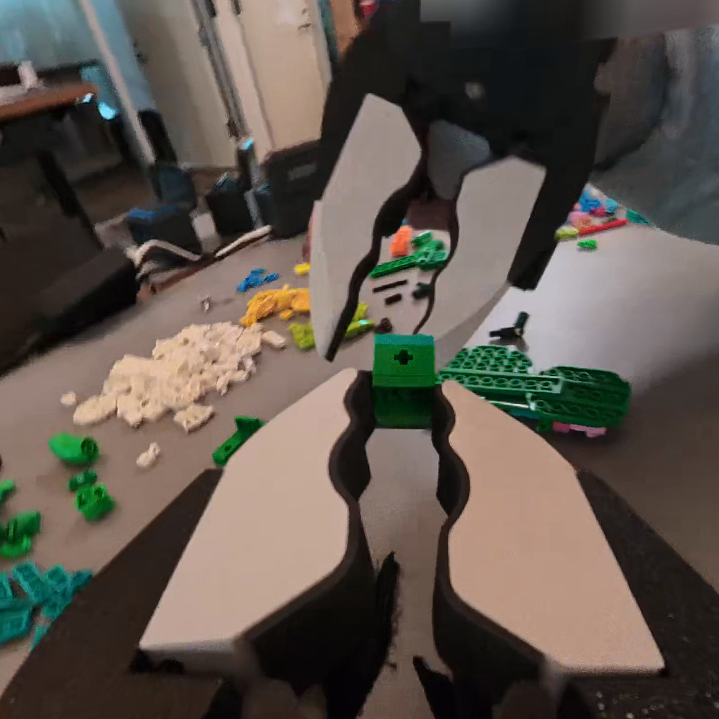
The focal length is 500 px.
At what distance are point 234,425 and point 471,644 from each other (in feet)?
0.86

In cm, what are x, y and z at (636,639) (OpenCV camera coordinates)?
(3.7, 3.7, 5.9)

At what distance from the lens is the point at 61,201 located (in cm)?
198.1

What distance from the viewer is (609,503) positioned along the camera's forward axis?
0.08 metres

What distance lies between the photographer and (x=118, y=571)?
7.3 cm

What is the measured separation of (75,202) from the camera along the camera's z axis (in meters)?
1.99

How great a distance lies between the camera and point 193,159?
517.7cm

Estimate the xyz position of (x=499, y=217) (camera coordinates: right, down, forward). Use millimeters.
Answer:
(51, -49, 181)

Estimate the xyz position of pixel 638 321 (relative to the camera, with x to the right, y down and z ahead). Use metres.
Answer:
(0.184, -0.024, 0.319)

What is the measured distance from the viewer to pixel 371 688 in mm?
161

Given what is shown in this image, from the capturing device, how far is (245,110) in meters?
4.60

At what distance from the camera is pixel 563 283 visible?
0.38m

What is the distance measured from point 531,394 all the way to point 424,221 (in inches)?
3.97

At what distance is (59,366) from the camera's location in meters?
0.43
